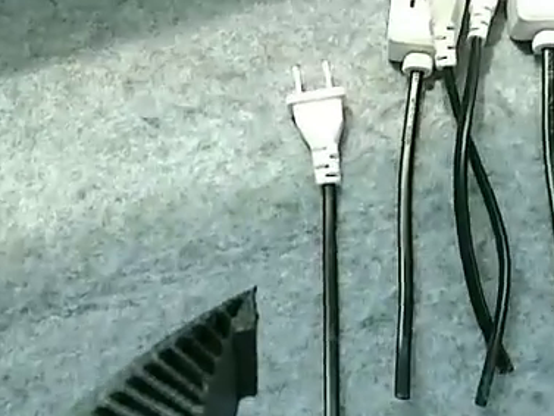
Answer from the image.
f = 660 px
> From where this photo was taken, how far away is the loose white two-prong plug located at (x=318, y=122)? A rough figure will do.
26cm.
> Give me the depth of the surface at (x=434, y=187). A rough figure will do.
26cm.
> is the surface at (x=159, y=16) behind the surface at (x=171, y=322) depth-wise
Yes.
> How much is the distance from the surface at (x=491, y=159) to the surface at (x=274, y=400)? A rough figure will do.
13cm.
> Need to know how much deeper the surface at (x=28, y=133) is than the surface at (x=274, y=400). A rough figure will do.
5cm.
